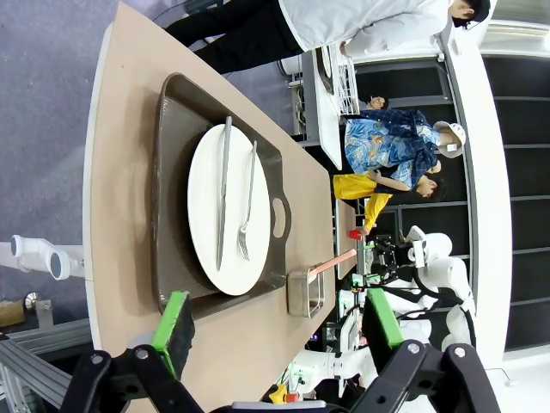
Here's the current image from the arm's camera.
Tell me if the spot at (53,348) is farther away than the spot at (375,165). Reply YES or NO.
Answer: NO
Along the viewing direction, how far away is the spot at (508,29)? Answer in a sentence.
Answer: Measured from the camera, the spot at (508,29) is 3.28 metres away.
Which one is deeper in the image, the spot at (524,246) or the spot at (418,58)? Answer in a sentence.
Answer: In terms of distance to the camera, between the spot at (418,58) and the spot at (524,246) the larger belongs to the spot at (418,58).
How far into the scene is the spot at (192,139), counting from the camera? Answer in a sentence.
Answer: From the lens, the spot at (192,139) is about 0.40 metres away.
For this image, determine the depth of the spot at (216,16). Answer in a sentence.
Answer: The camera depth at the spot at (216,16) is 1.24 metres.
